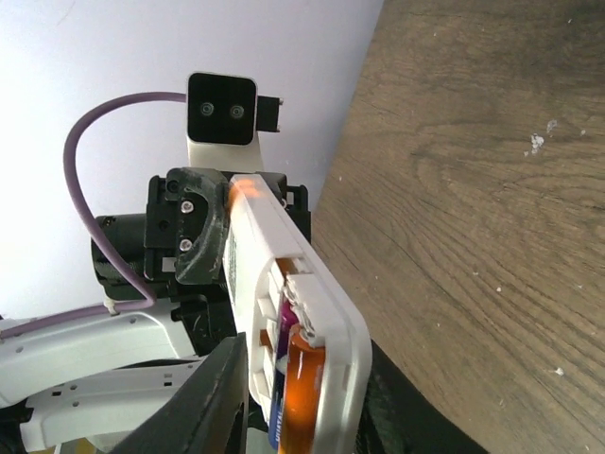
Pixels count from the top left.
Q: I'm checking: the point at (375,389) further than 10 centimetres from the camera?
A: No
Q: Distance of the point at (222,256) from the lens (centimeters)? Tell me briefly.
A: The scene depth at the point at (222,256) is 18.3 centimetres.
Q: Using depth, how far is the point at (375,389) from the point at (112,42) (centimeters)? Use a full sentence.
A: The point at (375,389) and the point at (112,42) are 60.8 centimetres apart.
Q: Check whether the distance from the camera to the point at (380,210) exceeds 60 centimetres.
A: No
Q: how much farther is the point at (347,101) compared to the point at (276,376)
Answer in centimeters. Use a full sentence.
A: The additional distance from the camera to the point at (347,101), beyond the point at (276,376), is 55.9 centimetres.
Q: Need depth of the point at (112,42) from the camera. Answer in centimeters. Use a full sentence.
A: The camera is separated from the point at (112,42) by 51.9 centimetres.
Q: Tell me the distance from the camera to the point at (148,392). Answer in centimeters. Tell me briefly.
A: The depth of the point at (148,392) is 38.2 centimetres.
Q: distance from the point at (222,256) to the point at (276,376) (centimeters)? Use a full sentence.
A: The estimated distance from the point at (276,376) to the point at (222,256) is 10.0 centimetres.
